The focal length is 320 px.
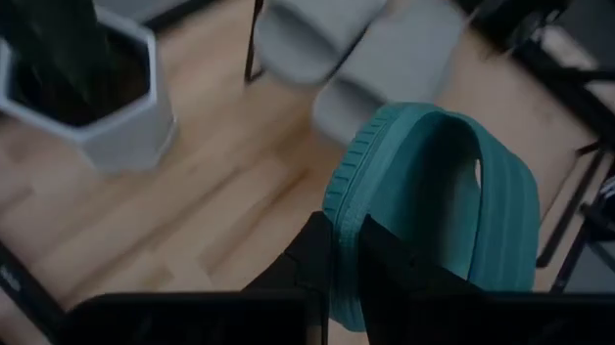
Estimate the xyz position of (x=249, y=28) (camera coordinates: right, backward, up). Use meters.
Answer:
(-0.097, -0.532, 0.241)

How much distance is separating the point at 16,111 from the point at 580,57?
3.270 ft

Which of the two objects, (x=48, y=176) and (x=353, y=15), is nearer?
(x=353, y=15)

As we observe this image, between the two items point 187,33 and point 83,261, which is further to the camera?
point 187,33

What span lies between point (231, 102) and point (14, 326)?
36.2 centimetres

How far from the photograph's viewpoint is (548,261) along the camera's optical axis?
527 millimetres

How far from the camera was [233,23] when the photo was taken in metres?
0.527

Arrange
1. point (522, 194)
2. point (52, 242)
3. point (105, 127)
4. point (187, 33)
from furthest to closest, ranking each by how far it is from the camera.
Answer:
point (187, 33) > point (52, 242) > point (105, 127) > point (522, 194)

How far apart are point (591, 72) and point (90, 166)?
0.865 metres

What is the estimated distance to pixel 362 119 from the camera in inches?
12.66

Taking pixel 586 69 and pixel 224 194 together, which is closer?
pixel 224 194

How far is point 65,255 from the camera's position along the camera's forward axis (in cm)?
36.8

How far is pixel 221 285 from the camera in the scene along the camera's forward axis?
398 mm

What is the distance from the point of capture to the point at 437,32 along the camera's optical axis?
381mm

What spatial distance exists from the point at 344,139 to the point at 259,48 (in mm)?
124

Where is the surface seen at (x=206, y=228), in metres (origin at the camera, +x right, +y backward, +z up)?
(-0.133, -0.415, -0.073)

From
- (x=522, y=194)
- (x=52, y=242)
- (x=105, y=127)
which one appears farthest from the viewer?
(x=52, y=242)

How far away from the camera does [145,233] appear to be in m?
0.396

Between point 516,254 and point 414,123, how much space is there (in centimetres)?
5.5

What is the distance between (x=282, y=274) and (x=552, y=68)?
807 millimetres

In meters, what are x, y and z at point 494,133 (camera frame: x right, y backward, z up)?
(0.351, -0.590, 0.073)

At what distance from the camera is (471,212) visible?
0.156m

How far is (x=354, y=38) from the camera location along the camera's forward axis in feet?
1.069
